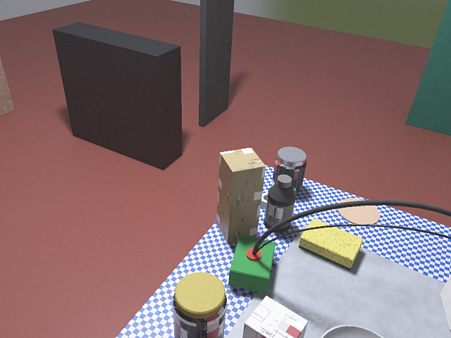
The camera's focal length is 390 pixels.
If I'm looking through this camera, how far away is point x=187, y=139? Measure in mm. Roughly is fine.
2533 millimetres
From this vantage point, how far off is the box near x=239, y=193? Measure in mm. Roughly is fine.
765 millimetres
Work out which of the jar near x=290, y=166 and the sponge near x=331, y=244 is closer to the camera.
The sponge
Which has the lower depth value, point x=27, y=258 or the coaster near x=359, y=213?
The coaster near x=359, y=213
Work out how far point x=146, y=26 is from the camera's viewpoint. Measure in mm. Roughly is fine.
4598 millimetres
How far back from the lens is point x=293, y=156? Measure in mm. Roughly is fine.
945 millimetres
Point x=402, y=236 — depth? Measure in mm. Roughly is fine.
883 millimetres
